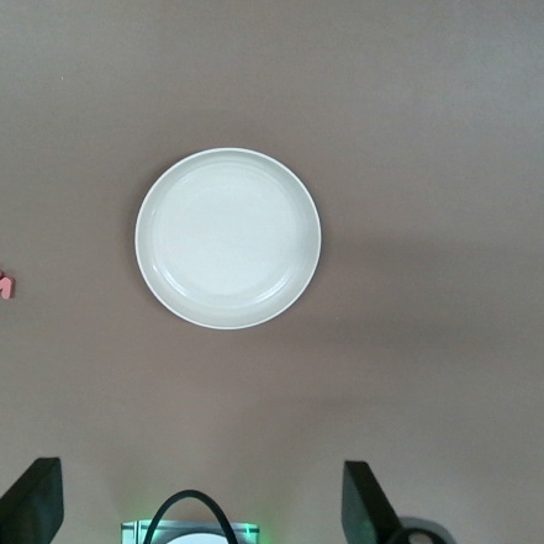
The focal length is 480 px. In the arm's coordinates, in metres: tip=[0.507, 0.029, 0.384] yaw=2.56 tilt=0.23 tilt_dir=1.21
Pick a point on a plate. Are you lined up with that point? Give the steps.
Plate: at (228, 225)
Going straight down, the gripper lands at: (206, 236)
Offset right in the picture ≈ 0.025 m
Offset up in the picture ≈ 0.011 m
Picture right, in the arm's axes = (cos(yaw), sin(yaw)) = (cos(2.56), sin(2.56)) = (-0.836, 0.549)
Picture up, in the arm's axes = (-sin(yaw), cos(yaw)) = (-0.549, -0.836)
Move = offset right × picture right + offset up × picture up = 0.025 × (-0.836, 0.549) + 0.011 × (-0.549, -0.836) = (-0.027, 0.005) m
Goal = tip + move = (0.507, 0.029) + (-0.027, 0.005) = (0.480, 0.034) m
Distance to move = √((-0.027)² + 0.005²) = 0.027 m
Lined up (within 0.02 m)? 0.027 ≥ 0.02, so no
